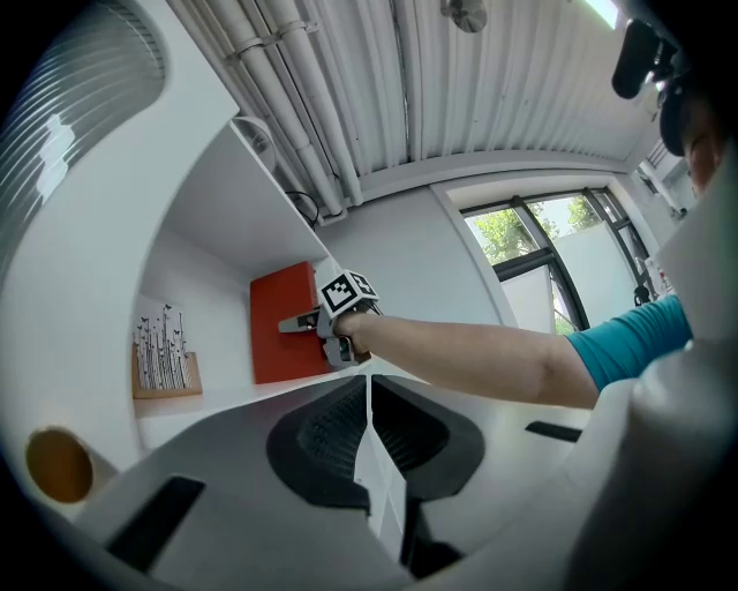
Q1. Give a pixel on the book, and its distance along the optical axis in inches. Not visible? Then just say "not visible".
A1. (284, 338), 13.5 in

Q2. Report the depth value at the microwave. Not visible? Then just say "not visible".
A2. not visible

